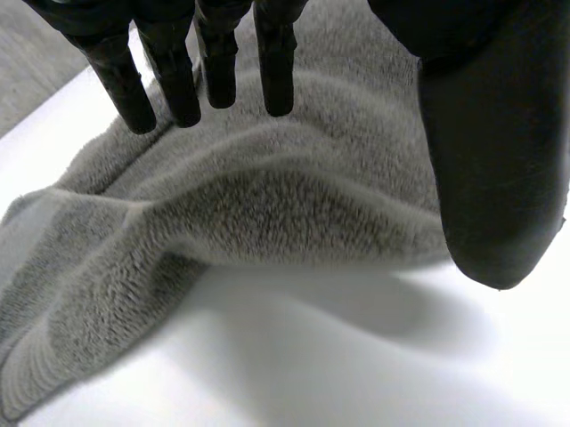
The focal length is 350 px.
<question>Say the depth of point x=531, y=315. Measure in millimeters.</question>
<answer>Approx. 157 mm.</answer>
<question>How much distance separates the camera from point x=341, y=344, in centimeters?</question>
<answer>Approx. 17.3 cm.</answer>
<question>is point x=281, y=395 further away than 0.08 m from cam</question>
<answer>Yes.</answer>
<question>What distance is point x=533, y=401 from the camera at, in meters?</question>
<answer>Approx. 0.139 m.</answer>
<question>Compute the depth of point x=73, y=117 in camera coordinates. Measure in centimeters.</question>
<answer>Approx. 49.4 cm.</answer>
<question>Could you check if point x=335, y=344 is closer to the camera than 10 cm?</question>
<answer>No.</answer>
